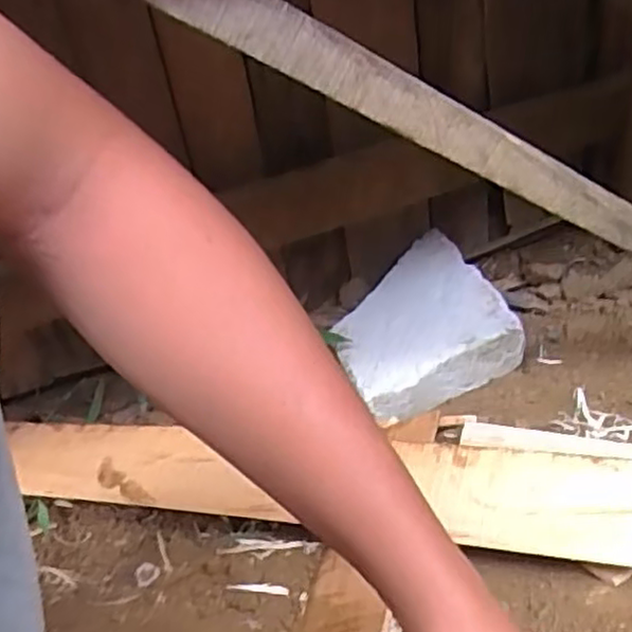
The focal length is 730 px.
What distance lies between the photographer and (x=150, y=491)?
2.347 ft

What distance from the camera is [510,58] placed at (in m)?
1.02

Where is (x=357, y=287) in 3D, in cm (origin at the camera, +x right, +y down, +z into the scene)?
(5.8, -3.9, 100.8)

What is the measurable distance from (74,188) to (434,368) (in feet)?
1.85

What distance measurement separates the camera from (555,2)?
35.88 inches

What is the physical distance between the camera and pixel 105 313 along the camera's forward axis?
1.021 ft

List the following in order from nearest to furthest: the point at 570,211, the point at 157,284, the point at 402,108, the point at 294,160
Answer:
the point at 157,284, the point at 402,108, the point at 570,211, the point at 294,160

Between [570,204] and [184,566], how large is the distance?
17.92 inches

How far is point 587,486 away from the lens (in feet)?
1.90

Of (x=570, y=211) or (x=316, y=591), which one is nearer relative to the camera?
(x=570, y=211)

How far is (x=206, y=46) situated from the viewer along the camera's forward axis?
769 millimetres

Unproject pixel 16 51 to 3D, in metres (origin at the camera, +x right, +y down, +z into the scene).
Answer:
(-0.106, -0.094, 0.274)

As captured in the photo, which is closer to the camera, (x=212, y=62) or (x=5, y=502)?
(x=5, y=502)

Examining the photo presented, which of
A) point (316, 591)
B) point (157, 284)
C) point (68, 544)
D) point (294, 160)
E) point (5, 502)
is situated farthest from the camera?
point (294, 160)

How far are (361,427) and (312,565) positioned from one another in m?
0.39

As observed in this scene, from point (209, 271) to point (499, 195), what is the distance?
74.3cm

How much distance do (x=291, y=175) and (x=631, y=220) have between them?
438mm

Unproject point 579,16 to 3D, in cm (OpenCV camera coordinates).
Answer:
(34.8, -39.5, 94.4)

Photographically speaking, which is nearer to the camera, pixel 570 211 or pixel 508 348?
pixel 570 211

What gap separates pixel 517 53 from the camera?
39.71 inches

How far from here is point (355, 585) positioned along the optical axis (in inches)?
24.28

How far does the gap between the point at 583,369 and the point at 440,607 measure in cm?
58.2

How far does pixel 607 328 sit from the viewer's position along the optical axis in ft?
2.82
